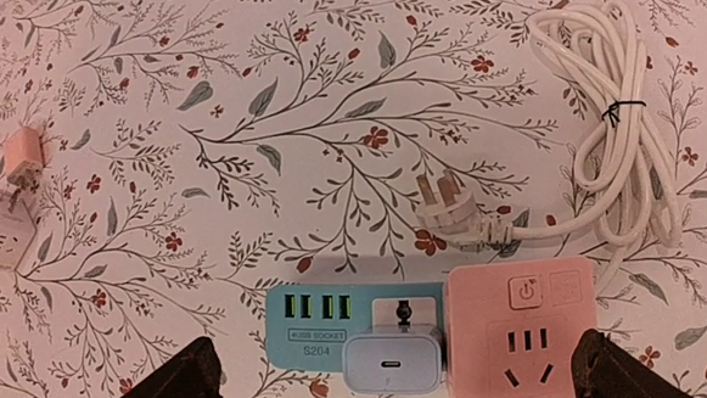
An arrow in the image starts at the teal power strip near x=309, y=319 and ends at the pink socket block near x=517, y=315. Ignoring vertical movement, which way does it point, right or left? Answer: right
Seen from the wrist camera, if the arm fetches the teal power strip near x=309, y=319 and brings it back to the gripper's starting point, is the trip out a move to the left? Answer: yes
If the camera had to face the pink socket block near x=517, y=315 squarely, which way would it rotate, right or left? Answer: right
